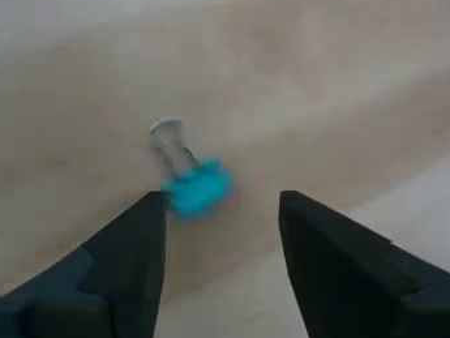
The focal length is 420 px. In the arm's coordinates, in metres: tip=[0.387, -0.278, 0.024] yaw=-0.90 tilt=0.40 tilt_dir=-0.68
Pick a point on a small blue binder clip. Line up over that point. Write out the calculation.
Small blue binder clip: at (192, 187)
Spot straight below the gripper: (217, 203)
Gap right in the picture ≈ -0.008 m
Gap up in the picture ≈ 0.006 m
Picture right, in the arm's axes = (cos(yaw), sin(yaw)) = (cos(-0.90), sin(-0.90)) = (0.622, -0.783)
Picture up, in the arm's axes = (-sin(yaw), cos(yaw)) = (0.783, 0.622)
Move = gap right × picture right + gap up × picture up = -0.008 × (0.622, -0.783) + 0.006 × (0.783, 0.622) = (0.000, 0.010) m
Target = tip + move = (0.387, -0.278) + (0.000, 0.010) = (0.387, -0.268) m
Length of the move = √(0.000² + 0.010²) = 0.010 m
Lined up to begin with (within 0.02 m)? 0.010 < 0.02, so yes
